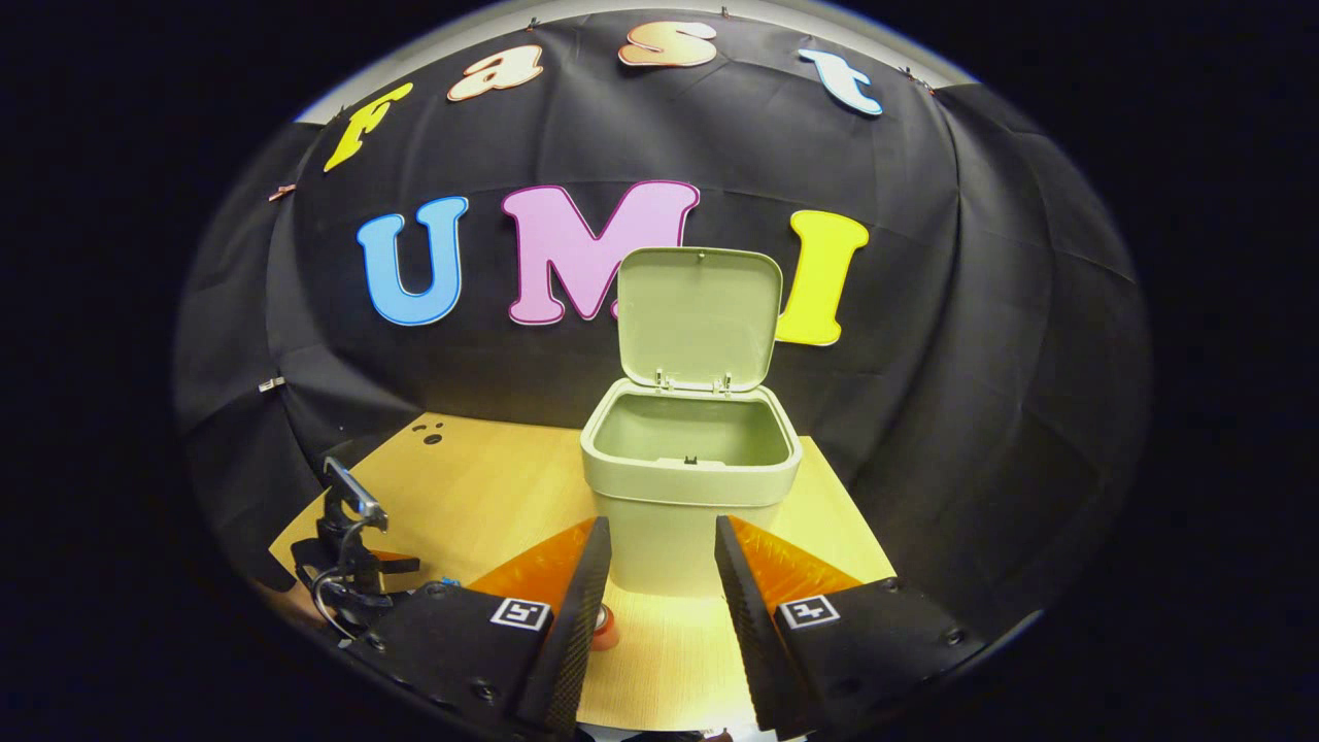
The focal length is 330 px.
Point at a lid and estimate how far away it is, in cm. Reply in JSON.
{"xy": [698, 292], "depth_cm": 36.9}
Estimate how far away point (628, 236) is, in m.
0.513
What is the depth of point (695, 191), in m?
0.468
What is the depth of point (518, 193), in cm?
46.3
